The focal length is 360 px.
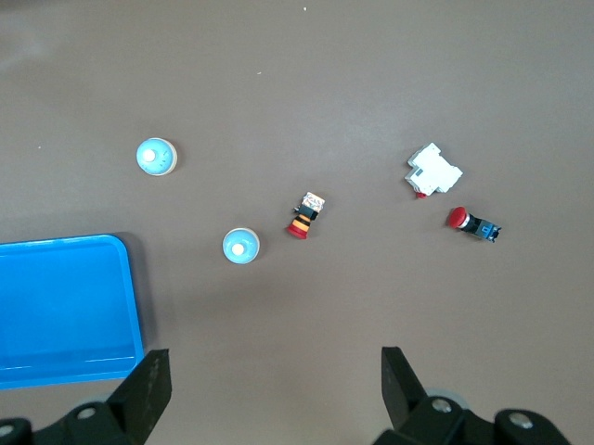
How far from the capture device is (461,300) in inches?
25.68

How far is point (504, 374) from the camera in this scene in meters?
0.670

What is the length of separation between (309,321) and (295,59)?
0.460 m

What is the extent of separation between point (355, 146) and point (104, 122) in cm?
43.6

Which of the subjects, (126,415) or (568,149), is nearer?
(126,415)

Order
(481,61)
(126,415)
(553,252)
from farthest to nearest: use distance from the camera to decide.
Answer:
(553,252) → (481,61) → (126,415)

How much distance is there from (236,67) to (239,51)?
0.026 m

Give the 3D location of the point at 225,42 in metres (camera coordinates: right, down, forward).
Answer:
(-0.123, -0.306, 0.600)

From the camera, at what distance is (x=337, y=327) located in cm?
66.2

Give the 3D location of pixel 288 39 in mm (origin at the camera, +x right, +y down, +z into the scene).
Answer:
(-18, -309, 598)

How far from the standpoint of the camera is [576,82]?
1.972 ft

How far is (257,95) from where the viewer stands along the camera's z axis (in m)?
0.610

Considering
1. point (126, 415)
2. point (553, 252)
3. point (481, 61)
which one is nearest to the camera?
point (126, 415)

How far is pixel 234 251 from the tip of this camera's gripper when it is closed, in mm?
452

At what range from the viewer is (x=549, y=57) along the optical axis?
0.596 m

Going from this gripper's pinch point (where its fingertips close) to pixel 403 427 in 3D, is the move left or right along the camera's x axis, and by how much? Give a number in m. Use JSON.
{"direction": "right", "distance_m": 0.038}

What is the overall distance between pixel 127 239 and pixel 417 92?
0.570m

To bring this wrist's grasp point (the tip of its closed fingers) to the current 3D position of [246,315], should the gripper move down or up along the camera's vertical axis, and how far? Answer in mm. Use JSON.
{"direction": "down", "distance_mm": 109}

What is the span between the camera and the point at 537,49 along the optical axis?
1.952 feet

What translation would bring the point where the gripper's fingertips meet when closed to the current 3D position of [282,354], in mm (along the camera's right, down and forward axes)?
(-20, 185, 506)

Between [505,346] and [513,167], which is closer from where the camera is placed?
[513,167]

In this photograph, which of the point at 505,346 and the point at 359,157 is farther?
the point at 505,346

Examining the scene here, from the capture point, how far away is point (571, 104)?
606mm

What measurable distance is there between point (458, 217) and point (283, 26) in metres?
0.435

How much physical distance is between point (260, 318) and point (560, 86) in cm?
65.8

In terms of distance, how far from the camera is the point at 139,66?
60.6 centimetres

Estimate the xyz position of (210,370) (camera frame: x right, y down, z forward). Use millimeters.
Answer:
(-168, 277, 676)
